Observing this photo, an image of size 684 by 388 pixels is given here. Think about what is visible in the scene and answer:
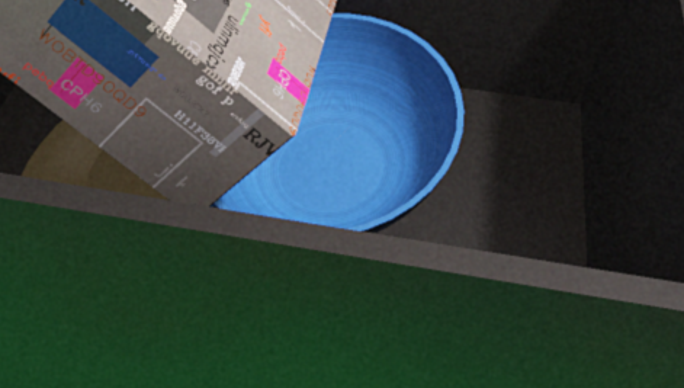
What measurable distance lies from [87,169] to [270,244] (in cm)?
18.1

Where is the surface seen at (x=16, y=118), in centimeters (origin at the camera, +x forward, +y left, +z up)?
(56.0, 21.4, 4.9)

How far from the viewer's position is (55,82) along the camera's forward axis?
0.991ft

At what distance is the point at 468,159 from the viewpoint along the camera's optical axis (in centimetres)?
55.5

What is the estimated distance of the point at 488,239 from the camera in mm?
513

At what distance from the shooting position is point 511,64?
58.0 cm

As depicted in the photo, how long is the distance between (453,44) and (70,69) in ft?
1.078

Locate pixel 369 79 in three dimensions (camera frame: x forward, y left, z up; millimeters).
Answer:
(493, -16, 65)

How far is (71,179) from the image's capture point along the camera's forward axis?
427 mm

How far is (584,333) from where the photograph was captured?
0.297m

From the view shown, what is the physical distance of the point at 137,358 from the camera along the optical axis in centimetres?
36.1

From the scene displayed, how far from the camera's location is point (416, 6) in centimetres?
55.8

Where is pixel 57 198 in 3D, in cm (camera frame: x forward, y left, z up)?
(29.7, 9.8, -0.2)

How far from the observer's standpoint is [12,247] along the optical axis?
31.7 cm
